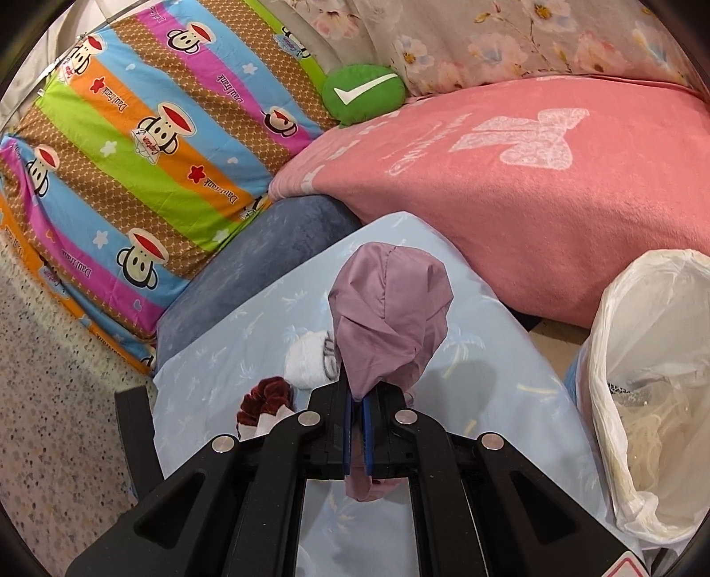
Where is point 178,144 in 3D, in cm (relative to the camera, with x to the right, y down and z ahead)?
(-61.2, -52.9, 68.6)

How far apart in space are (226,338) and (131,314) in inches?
25.76

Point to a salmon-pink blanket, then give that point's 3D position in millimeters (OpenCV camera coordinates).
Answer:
(554, 186), at (224, -127, 233)

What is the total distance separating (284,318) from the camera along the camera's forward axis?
0.398 metres

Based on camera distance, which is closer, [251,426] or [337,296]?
[337,296]

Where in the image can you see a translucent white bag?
[643, 377]

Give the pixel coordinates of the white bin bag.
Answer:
[621, 337]

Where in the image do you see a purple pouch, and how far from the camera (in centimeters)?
(390, 310), 10.2 centimeters

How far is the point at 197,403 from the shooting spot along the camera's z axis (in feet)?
1.248

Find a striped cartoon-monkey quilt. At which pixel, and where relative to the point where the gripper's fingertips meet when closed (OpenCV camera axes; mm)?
[146,146], offset (-708, -547, 483)

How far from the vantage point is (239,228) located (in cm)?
97.6

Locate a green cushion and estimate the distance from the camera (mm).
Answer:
(361, 93), 907 mm

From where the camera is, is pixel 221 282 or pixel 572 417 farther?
pixel 221 282

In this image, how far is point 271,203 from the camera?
3.417ft

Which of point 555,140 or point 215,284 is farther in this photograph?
point 215,284

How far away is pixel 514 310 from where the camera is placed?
414 millimetres

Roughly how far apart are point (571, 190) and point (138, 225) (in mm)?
1108

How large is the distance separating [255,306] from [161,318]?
669 millimetres

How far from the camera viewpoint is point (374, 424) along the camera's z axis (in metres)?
0.082

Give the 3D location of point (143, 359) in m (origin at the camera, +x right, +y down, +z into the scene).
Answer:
(-0.849, 0.241, 0.830)

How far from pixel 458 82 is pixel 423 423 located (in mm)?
1151

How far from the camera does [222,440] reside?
0.215ft

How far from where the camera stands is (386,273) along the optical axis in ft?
0.349
